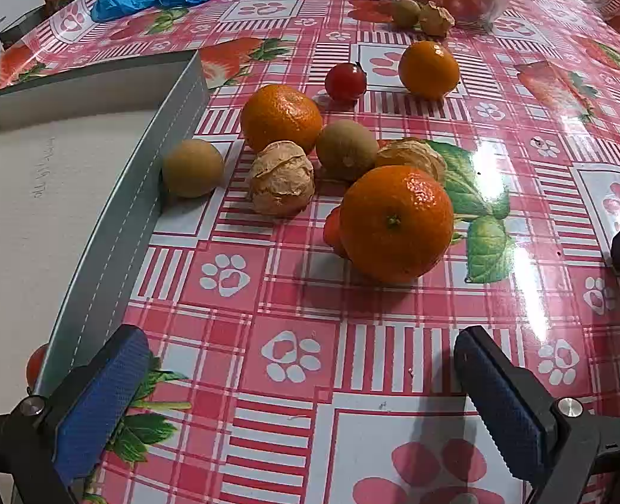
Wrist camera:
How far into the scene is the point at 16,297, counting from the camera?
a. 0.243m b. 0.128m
b
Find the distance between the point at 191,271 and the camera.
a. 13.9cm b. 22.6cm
a
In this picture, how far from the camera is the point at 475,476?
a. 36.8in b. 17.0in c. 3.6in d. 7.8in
c
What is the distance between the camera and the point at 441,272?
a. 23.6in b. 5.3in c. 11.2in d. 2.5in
b
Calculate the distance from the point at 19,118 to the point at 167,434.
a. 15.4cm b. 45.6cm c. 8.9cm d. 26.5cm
d
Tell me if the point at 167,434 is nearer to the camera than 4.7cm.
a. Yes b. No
b
